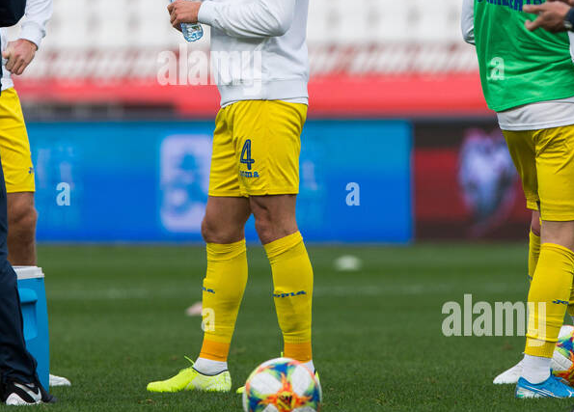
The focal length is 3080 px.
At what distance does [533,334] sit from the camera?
39.9 ft

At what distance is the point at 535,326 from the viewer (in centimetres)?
1217

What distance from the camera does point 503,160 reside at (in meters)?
32.4

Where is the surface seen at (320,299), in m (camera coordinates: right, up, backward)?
(0.25, -0.69, -22.65)

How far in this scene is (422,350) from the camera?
52.7 feet

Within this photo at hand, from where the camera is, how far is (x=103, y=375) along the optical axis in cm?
1384

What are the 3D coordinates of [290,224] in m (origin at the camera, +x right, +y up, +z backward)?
(0.02, -0.07, -12.10)

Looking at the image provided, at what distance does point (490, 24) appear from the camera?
12.7m

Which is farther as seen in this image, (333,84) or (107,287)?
(333,84)

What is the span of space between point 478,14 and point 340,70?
27.1 metres

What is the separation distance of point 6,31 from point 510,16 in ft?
84.0

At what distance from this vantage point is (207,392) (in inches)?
492

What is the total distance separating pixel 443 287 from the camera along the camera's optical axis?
24.1 metres

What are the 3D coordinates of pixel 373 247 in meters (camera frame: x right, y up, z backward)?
(0.94, -0.45, -33.41)

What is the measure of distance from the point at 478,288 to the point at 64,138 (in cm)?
1092

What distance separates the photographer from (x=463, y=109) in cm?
3824

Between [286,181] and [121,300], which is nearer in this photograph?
[286,181]

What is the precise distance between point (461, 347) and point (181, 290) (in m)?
7.67

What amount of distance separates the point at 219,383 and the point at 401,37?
29935 millimetres

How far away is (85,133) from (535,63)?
21335mm

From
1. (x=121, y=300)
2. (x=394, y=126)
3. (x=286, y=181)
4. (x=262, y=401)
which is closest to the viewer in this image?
(x=262, y=401)

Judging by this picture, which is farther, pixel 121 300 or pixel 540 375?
pixel 121 300

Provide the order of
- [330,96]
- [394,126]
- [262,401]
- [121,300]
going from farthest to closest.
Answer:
[330,96]
[394,126]
[121,300]
[262,401]
